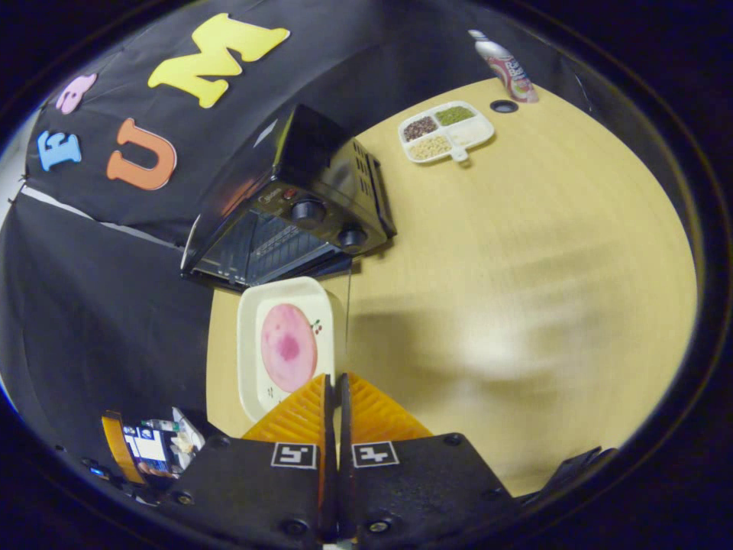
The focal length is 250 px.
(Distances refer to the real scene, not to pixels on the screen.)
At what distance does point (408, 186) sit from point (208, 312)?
3.899 feet

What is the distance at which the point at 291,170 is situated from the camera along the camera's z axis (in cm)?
20.8

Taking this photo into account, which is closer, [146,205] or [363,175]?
[363,175]

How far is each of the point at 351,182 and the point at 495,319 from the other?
0.248 meters

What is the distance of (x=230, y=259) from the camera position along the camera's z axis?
0.465 metres

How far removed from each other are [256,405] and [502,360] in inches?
9.81

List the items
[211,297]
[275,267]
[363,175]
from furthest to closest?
[211,297] → [275,267] → [363,175]

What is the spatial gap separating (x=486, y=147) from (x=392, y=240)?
0.749ft

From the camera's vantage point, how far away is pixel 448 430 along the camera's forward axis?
210 mm

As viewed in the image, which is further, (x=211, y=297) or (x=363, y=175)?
(x=211, y=297)

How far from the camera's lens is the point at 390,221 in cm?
34.3

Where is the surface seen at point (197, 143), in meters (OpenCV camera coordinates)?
(-0.467, -0.445, 0.482)

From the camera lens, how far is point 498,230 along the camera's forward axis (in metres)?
0.258

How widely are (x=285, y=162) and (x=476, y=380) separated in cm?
31.7

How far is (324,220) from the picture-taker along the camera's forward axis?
0.264 meters

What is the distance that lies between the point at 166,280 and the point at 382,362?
1.153m

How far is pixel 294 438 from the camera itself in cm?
7.3

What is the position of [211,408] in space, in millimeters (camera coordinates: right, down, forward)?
(-499, 511, 577)

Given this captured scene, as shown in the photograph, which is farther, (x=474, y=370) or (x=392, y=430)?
(x=474, y=370)

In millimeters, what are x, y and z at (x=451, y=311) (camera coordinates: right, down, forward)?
(98, 46, 265)

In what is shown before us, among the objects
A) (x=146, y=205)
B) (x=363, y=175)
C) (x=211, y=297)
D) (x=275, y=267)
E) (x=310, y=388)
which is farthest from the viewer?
(x=211, y=297)

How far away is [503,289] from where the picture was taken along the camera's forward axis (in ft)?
0.773

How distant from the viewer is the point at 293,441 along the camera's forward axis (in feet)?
0.234
